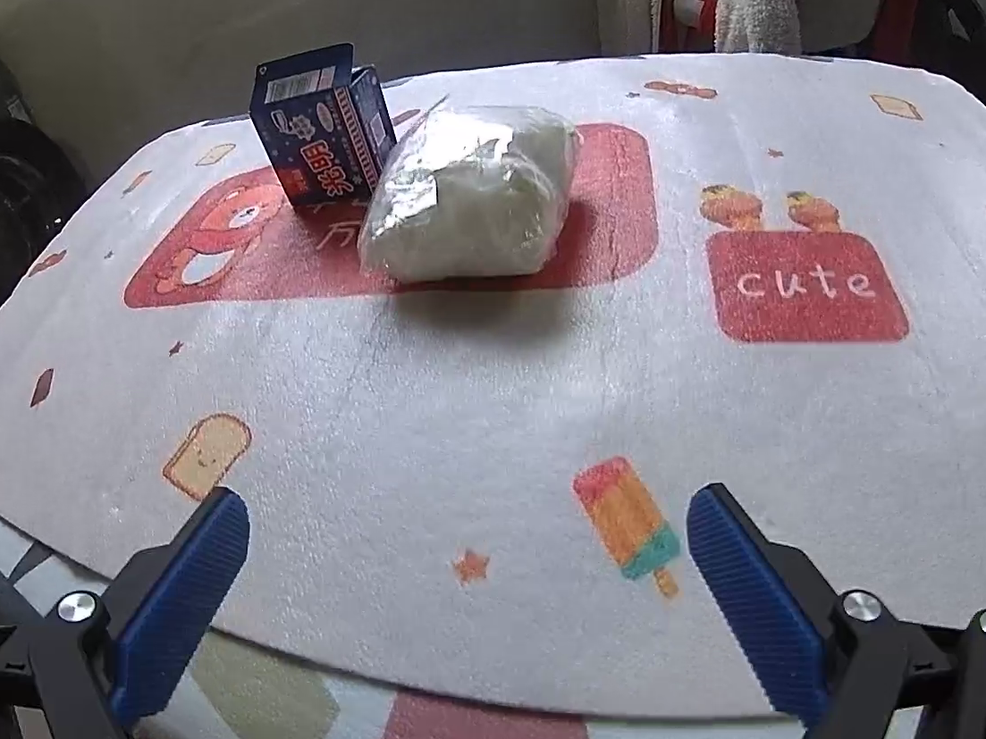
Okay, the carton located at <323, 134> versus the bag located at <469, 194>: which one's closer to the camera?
The bag.
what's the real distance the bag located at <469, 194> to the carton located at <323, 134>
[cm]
15.2 cm.
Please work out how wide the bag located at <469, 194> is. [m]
0.091 m.
